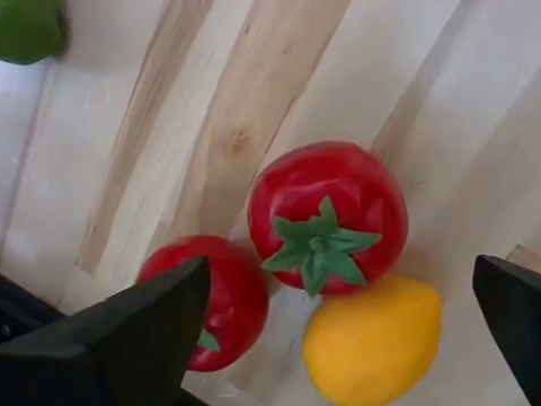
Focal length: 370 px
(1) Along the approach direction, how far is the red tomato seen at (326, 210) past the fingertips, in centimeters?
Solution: 3.0 cm
